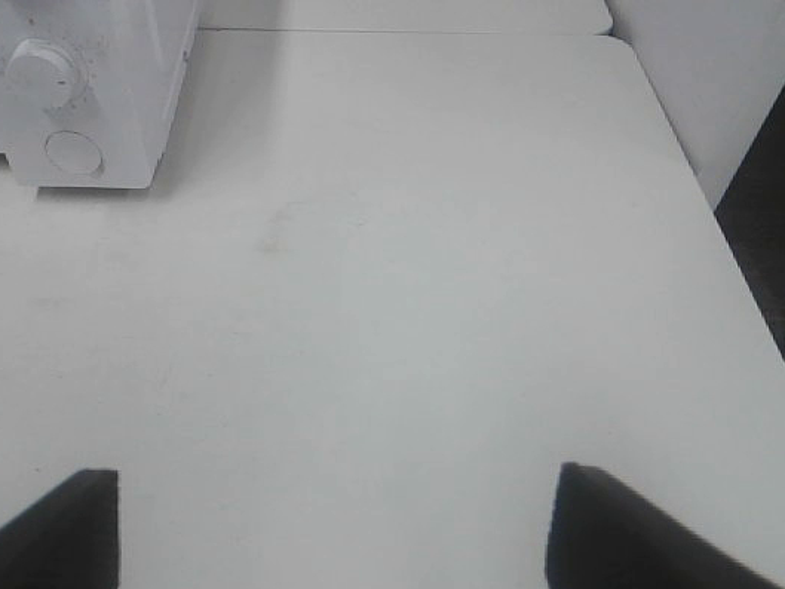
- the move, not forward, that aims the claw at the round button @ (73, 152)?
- Left: 163 mm, up: 6 mm.
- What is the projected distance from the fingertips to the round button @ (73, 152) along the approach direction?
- 400 mm.
